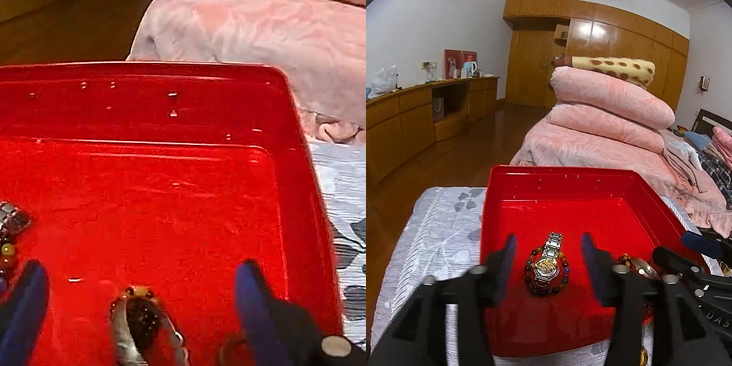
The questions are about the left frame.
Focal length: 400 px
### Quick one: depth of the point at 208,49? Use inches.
Around 24.3 in

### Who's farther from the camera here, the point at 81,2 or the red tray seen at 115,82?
The point at 81,2

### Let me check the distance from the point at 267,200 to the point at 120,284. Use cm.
Around 10.9 cm

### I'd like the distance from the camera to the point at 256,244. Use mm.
Around 232 mm

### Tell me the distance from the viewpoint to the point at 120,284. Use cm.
Around 21.2 cm

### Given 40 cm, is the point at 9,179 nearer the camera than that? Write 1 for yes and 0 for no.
1

